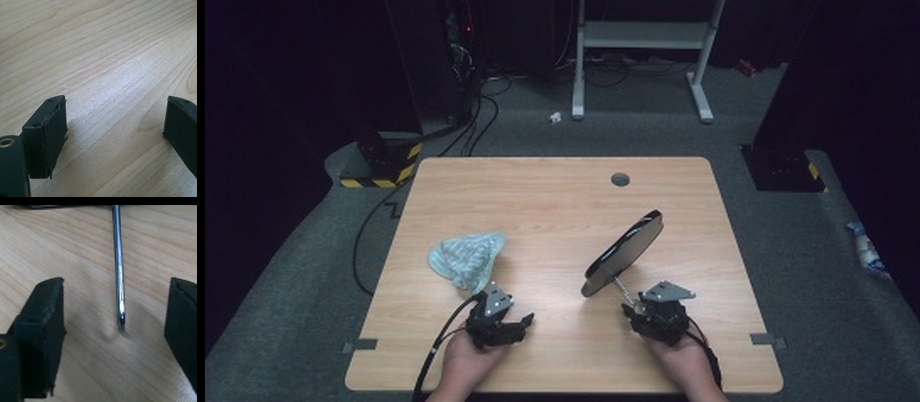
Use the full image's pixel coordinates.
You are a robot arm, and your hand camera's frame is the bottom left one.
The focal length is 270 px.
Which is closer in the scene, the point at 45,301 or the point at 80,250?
the point at 45,301

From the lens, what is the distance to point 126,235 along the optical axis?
0.439 feet

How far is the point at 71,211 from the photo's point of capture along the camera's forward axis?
5.55 inches

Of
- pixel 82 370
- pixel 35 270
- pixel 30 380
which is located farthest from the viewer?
pixel 35 270

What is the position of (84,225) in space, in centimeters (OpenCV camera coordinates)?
(-0.7, -4.0, 13.6)

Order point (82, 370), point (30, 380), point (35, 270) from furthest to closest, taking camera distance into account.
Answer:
1. point (35, 270)
2. point (82, 370)
3. point (30, 380)

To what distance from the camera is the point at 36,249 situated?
0.13 meters

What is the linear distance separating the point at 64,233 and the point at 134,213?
0.126ft

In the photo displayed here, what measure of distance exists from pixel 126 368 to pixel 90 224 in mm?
75

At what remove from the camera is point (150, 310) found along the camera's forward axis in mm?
115

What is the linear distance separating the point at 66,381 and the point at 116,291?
1.61 inches

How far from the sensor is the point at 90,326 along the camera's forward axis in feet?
0.36

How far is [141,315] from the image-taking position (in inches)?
4.49

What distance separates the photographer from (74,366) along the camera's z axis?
0.10 metres

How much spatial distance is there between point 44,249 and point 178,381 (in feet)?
0.27

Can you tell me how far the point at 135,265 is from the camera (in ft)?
0.41

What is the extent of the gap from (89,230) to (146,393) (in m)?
0.08

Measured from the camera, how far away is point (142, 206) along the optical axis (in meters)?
0.14

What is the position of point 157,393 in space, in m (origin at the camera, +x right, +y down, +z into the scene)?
(0.021, 0.033, 0.100)

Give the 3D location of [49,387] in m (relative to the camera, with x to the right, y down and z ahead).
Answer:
(-0.013, 0.023, 0.074)

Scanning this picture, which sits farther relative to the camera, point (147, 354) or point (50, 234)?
point (50, 234)

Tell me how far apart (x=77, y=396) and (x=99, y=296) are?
0.137ft

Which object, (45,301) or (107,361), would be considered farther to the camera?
(107,361)
